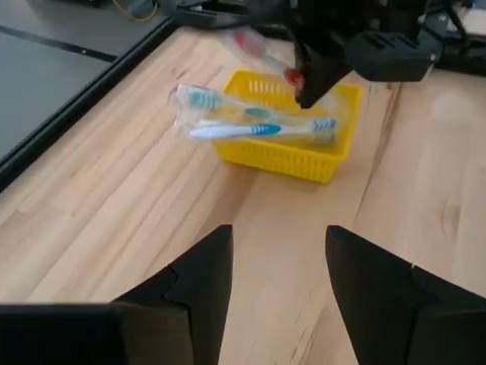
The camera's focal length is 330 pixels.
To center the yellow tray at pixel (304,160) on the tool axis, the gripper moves 1.6 inches to the right and 1.3 inches down.
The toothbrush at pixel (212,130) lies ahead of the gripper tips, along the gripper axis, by 8.8 inches.
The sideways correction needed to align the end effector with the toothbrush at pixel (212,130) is 2.0 inches to the left.
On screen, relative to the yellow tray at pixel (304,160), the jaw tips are lower.
